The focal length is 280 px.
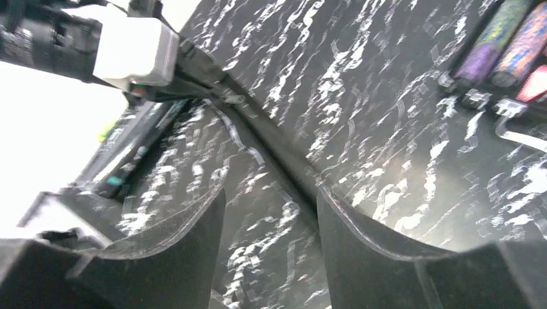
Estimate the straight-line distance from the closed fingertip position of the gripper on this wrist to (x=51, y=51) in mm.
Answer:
220

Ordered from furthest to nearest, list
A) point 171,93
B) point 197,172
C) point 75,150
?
1. point 75,150
2. point 197,172
3. point 171,93

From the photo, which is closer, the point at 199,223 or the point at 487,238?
the point at 199,223

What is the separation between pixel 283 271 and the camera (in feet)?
1.378

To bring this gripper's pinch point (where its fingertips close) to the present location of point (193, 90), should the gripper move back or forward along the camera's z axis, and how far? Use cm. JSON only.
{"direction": "forward", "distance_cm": 18.7}

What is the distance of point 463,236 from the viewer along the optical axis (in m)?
0.380

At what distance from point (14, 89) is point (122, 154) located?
0.275 m

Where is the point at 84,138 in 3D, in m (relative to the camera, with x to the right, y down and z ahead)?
(-0.466, -0.048, 0.680)

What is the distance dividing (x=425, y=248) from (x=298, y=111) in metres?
0.476

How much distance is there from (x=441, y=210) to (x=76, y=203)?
0.685 m

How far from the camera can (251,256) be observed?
44.2 centimetres

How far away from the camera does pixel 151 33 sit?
191 mm

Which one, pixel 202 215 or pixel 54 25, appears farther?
pixel 54 25

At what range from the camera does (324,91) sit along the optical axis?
0.544m

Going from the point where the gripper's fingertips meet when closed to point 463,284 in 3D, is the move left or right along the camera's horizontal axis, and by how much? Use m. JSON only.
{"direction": "right", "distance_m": 0.029}

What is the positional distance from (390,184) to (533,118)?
0.751 feet

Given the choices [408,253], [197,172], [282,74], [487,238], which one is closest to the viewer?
[408,253]

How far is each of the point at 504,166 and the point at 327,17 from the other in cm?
45.6

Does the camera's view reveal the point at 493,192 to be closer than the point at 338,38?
Yes

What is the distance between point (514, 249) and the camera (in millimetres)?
33

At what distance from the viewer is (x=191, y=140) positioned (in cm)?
57.5

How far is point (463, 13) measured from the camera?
1.771 ft

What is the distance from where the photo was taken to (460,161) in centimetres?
42.4

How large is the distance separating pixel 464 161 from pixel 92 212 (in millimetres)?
684

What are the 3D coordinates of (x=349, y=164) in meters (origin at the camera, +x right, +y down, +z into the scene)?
(0.127, 0.012, 0.467)

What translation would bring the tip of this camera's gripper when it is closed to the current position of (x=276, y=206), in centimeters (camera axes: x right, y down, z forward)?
(0.6, 6.2, 31.8)

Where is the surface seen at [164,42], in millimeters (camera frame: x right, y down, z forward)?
(-79, -84, 201)
